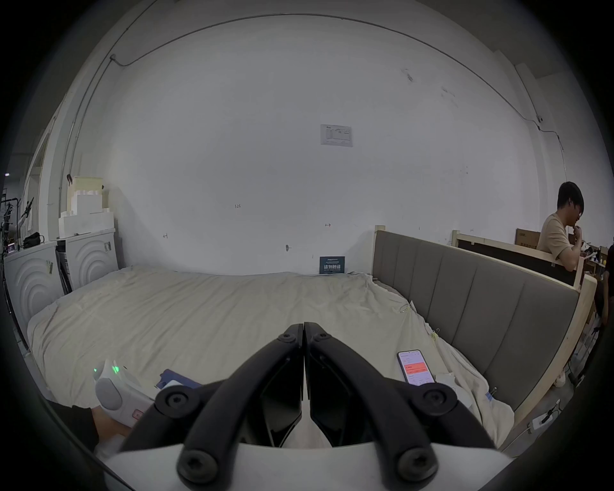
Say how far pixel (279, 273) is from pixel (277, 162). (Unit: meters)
0.746 metres.
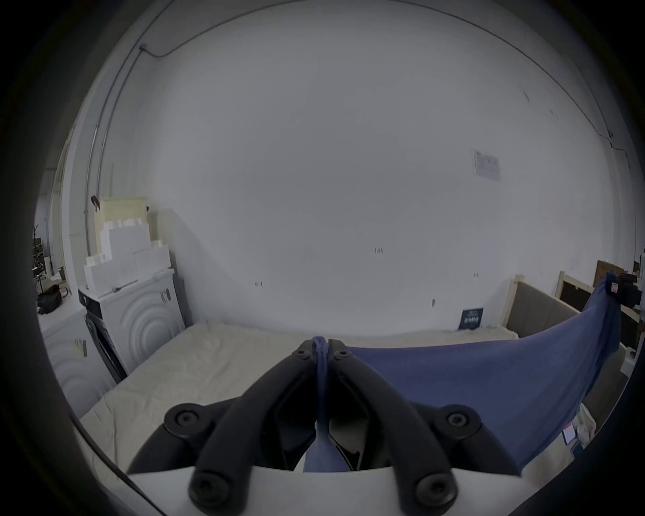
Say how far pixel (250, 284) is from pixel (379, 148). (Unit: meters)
0.995 metres.
